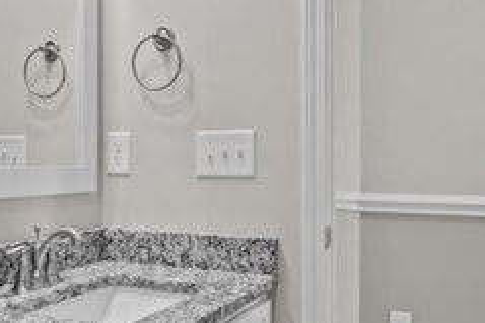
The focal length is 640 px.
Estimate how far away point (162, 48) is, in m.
1.850
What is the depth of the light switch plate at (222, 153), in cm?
177.1
